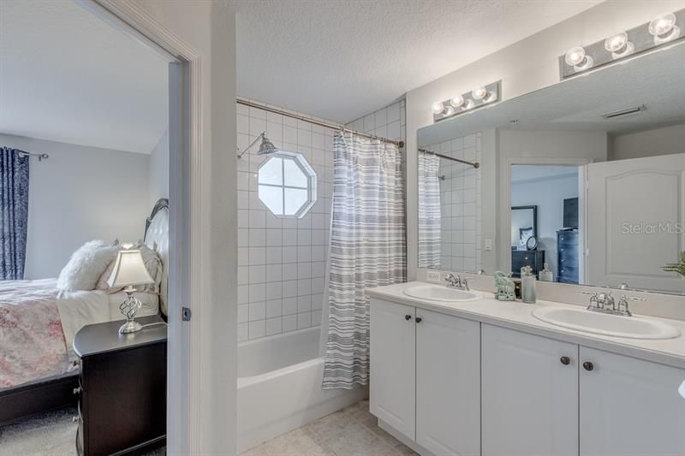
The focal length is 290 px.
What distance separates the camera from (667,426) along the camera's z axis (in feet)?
3.05

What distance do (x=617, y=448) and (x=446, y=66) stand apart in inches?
84.5

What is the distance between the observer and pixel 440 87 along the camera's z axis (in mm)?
2168

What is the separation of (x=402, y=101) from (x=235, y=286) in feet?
6.73

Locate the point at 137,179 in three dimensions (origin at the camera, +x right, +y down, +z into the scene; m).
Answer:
(-2.96, -0.71, 4.21)

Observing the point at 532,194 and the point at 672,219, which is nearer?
the point at 672,219

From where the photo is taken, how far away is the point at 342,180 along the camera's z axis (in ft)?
7.27

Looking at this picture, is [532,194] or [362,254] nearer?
[532,194]

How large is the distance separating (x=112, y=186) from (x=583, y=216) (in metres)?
5.10

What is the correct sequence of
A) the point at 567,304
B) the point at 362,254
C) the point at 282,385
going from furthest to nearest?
the point at 362,254 > the point at 282,385 > the point at 567,304

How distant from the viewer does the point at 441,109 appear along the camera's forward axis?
2141 millimetres

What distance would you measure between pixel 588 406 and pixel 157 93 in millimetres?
3295

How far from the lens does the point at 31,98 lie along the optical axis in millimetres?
2438

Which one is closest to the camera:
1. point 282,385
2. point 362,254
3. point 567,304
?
point 567,304

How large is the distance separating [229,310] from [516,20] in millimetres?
2127

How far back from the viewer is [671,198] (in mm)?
1284

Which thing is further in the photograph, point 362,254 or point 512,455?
point 362,254

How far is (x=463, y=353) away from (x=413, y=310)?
1.12 ft

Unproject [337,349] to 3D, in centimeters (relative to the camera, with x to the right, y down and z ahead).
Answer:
(-3, 90, 216)

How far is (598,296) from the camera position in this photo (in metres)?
1.39

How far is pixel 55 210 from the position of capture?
364 centimetres

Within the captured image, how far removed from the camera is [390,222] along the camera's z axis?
241cm

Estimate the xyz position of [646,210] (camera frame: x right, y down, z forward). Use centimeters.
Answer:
(141, -8, 135)
